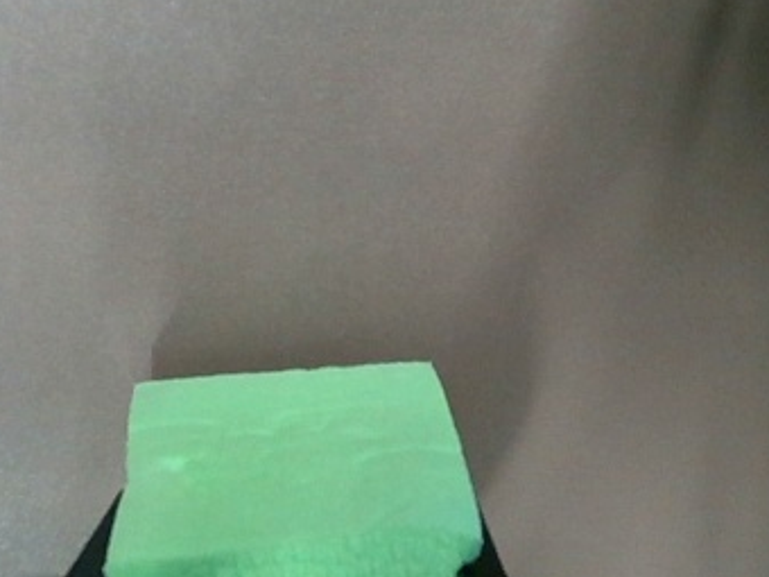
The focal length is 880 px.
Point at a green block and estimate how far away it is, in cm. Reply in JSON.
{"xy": [297, 526], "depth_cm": 13.1}
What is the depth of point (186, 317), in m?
0.183
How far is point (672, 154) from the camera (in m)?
0.196
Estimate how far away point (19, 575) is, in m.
0.186
